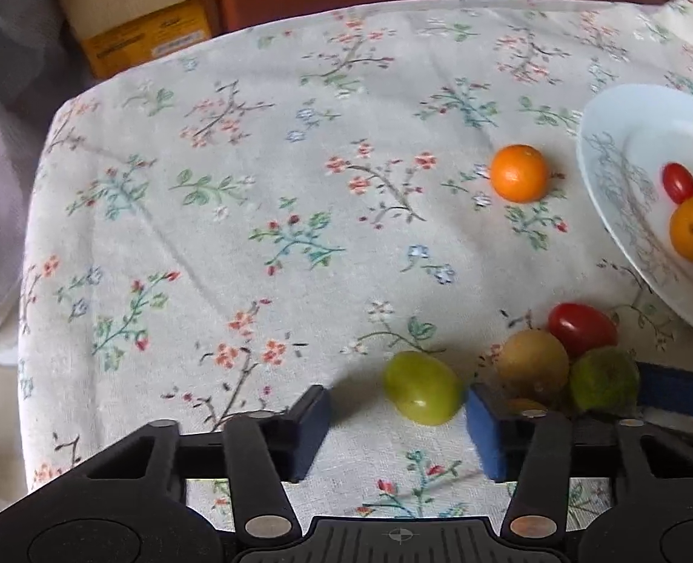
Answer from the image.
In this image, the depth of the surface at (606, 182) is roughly 7.9 in.
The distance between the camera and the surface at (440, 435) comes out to 6.4 in.
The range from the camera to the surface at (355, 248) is 8.0 in.
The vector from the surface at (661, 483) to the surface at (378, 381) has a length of 4.8 in.
